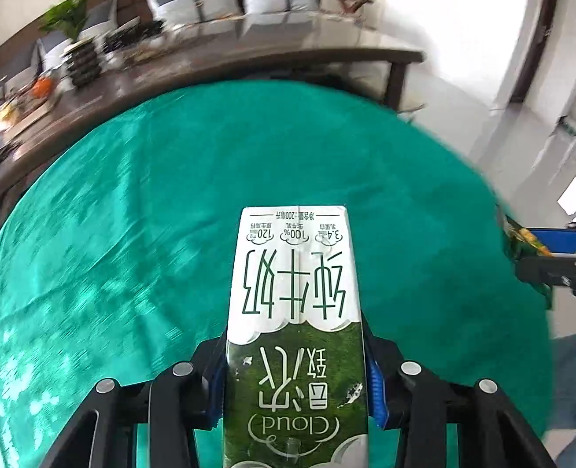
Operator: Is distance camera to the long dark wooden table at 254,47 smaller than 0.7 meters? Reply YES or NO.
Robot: YES
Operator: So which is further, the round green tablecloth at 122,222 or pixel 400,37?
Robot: pixel 400,37
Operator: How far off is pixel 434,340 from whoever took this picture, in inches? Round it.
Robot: 6 inches
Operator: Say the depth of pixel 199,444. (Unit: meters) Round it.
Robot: 0.11 meters
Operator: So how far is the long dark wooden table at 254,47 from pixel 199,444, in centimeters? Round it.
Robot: 62 centimeters
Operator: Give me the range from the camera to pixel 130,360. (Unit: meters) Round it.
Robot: 0.14 meters
